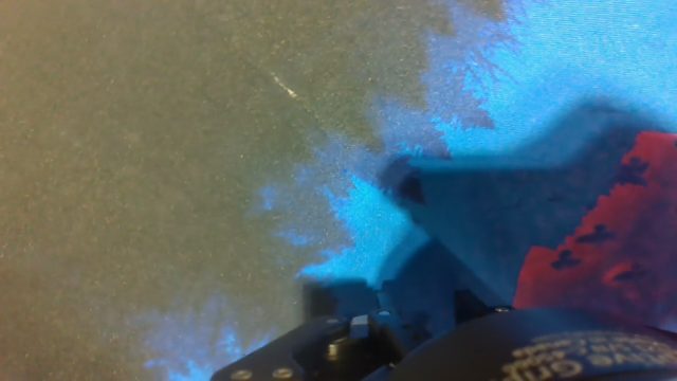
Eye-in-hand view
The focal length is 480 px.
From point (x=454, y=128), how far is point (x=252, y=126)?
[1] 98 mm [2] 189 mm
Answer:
[1]
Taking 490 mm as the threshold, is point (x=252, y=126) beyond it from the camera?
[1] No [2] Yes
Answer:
[1]
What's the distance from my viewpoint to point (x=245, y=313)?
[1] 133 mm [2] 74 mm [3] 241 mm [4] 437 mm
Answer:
[3]
